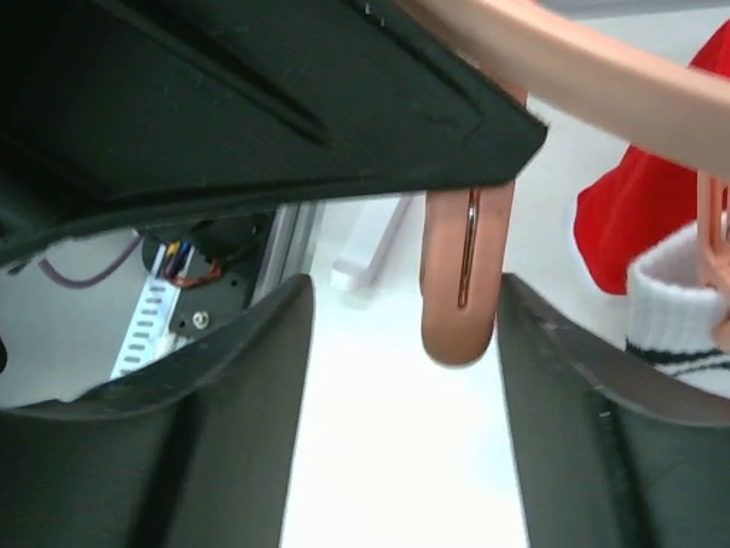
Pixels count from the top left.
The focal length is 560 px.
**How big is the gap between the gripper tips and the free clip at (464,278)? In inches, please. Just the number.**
1.9

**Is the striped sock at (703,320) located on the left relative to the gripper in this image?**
no

